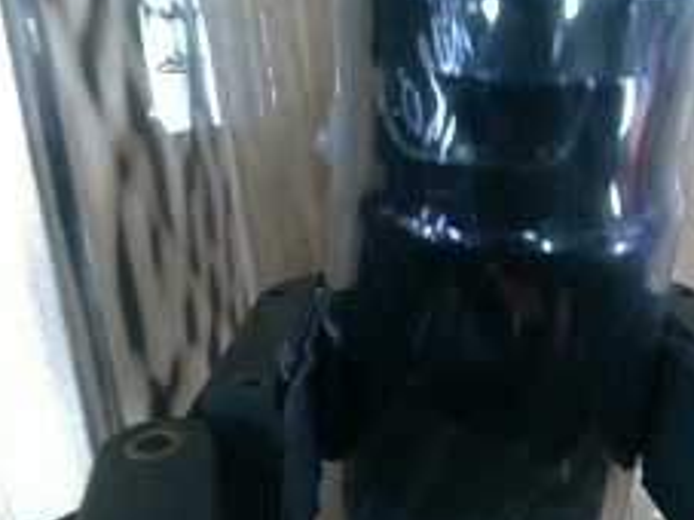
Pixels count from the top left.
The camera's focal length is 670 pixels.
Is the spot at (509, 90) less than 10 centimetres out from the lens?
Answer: yes
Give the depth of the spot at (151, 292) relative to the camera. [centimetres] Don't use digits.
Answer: fourteen centimetres
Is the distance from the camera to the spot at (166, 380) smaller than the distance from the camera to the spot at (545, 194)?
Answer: no
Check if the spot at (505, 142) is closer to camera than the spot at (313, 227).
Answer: yes
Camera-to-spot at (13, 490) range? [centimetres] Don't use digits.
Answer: fifteen centimetres
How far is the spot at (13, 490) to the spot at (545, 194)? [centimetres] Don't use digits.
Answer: fourteen centimetres
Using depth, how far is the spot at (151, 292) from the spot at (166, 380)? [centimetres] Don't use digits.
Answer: two centimetres
